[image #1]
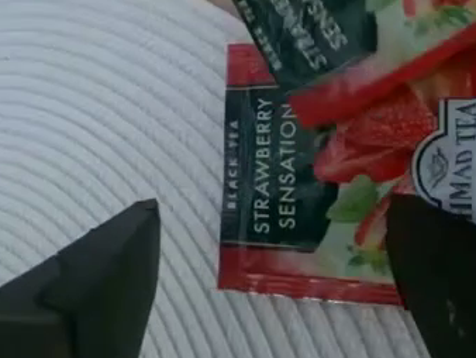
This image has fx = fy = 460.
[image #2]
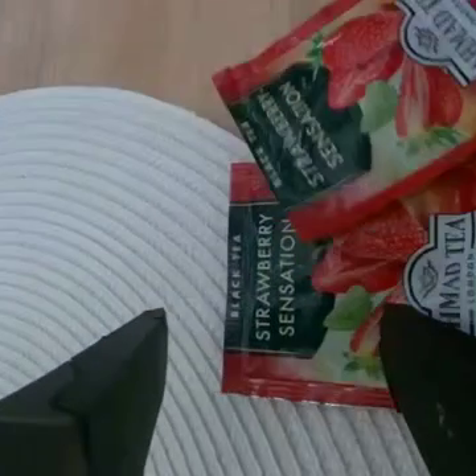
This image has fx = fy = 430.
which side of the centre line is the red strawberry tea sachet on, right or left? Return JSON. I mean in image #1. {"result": "right"}
